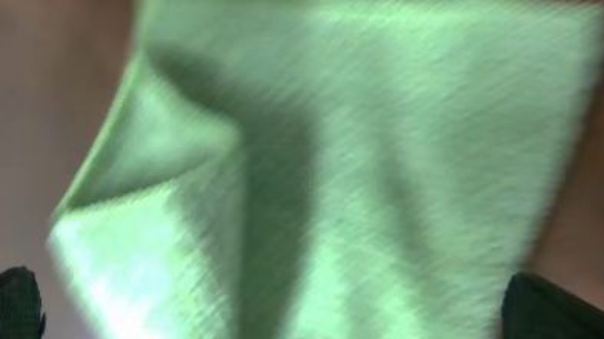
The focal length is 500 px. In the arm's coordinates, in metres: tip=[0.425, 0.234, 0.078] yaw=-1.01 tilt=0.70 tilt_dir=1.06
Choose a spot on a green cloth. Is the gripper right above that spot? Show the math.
Green cloth: pixel (303, 210)
Going straight down, the gripper lands at: (354, 268)
Gap right in the picture ≈ -0.017 m
Gap up in the picture ≈ 0.019 m
Picture right, in the arm's axes = (cos(yaw), sin(yaw)) = (cos(-1.01), sin(-1.01)) = (0.532, -0.847)
Picture up, in the arm's axes = (-sin(yaw), cos(yaw)) = (0.847, 0.532)
Move = gap right * picture right + gap up * picture up = -0.017 * (0.532, -0.847) + 0.019 * (0.847, 0.532) = (0.007, 0.025) m
Target = tip + move = (0.425, 0.234) + (0.007, 0.025) = (0.432, 0.259) m
Length of the move = sqrt(0.007^2 + 0.025^2) = 0.026 m
Lined up (within 0.02 m)? 0.026 >= 0.02, so no
